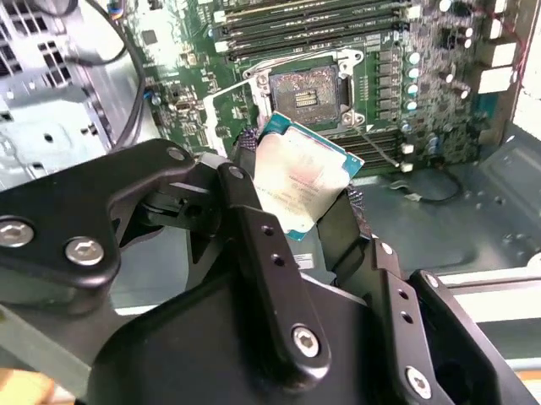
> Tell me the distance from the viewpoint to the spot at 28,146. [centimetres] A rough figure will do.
approx. 24 centimetres
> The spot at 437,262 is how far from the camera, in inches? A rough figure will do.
approx. 9 inches
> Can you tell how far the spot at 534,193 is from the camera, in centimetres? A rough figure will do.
approx. 23 centimetres
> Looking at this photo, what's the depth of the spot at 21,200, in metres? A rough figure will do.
approx. 0.06 metres
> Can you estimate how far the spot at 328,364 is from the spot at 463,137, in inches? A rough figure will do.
approx. 13 inches
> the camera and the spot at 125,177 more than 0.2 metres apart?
no
